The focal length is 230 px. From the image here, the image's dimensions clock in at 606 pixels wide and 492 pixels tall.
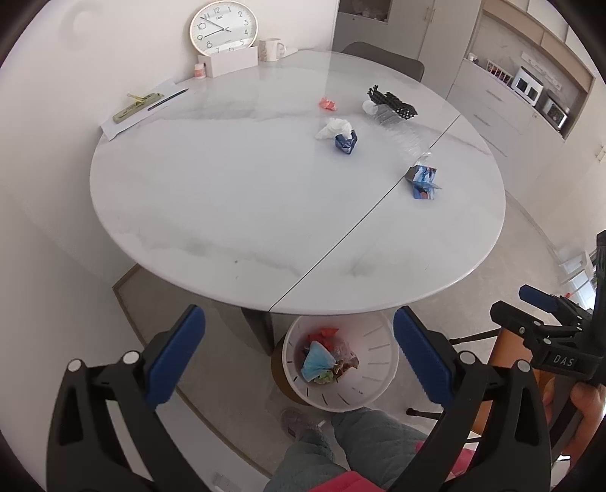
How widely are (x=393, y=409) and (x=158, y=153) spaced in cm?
122.5

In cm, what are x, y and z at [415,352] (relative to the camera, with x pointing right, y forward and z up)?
(5.0, 8.2, -4.5)

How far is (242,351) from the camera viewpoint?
896 millimetres

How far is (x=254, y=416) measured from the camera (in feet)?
2.490

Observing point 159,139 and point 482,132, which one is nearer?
point 159,139

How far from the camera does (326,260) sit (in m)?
0.291

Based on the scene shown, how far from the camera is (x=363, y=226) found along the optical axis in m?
0.321

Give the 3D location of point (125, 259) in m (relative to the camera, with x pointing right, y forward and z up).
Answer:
(-0.867, 0.929, -0.065)

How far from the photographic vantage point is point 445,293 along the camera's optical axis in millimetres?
1078

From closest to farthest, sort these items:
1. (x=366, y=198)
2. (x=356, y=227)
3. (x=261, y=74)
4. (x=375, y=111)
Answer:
(x=356, y=227) < (x=366, y=198) < (x=375, y=111) < (x=261, y=74)

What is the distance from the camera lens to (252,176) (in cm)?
35.5

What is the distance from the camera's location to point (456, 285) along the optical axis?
1.105m

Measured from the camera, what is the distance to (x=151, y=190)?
329 millimetres

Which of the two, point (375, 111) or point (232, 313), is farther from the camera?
point (232, 313)

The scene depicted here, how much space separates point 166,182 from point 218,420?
93.0 cm

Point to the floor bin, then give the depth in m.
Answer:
(379, 363), 0.487 m

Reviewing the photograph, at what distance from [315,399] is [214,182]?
0.474 meters

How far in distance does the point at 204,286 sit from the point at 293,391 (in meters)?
0.488
